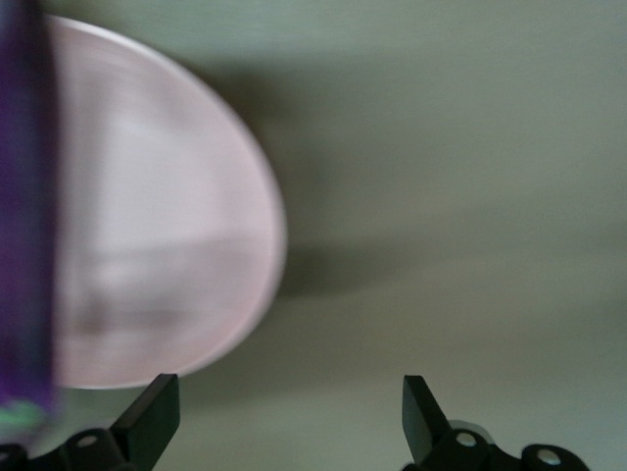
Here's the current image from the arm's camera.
Operator: For alignment with the eggplant at column 24, row 216, is a left correction of the hand required?
Robot: Yes.
Operator: how much do i slide the jaws over and up or down so they're lined up on the pink plate at column 168, row 216
I need it in meters.
Robot: Jog 0.071 metres left and 0.071 metres up.
Operator: Would the gripper still be short of the pink plate at column 168, row 216 after advancing 0.02 metres in the direction it points?
Robot: Yes.
Operator: Ignoring left-right and up-down, how far ahead of the fingers along the gripper's pointing direction is the eggplant at column 24, row 216 in meters?
Robot: Roughly 0.008 metres ahead of the tips.
Operator: The eggplant at column 24, row 216 - up or down from the gripper's centerline in the wrist image?
Robot: Needs to go up.
